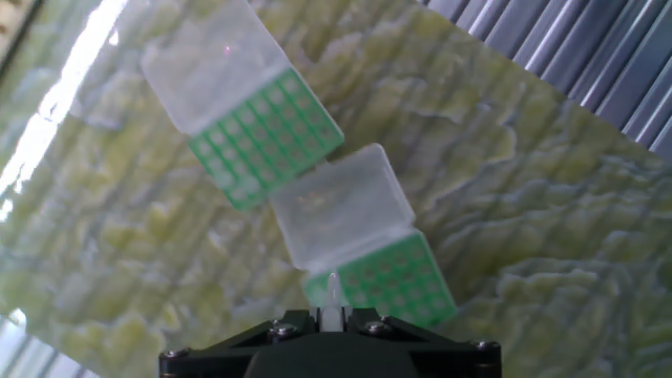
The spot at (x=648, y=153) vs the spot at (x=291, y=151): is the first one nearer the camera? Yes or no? no
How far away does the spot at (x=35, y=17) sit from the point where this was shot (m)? 0.566 m
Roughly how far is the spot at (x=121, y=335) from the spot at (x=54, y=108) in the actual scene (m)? 0.289 m
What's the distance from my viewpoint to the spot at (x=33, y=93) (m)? 0.573 m
